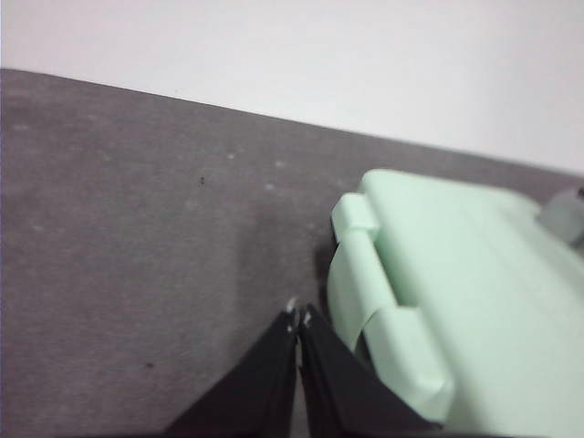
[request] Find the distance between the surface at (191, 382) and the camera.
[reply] In this image, the depth of the surface at (191, 382) is roughly 9.5 in.
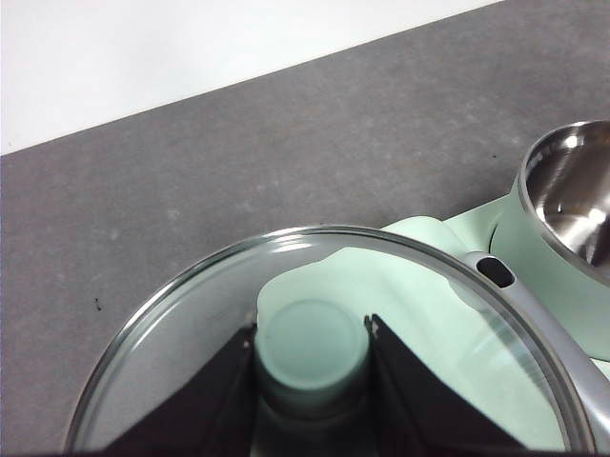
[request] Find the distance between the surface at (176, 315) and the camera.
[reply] In this image, the depth of the surface at (176, 315) is roughly 6.7 in.
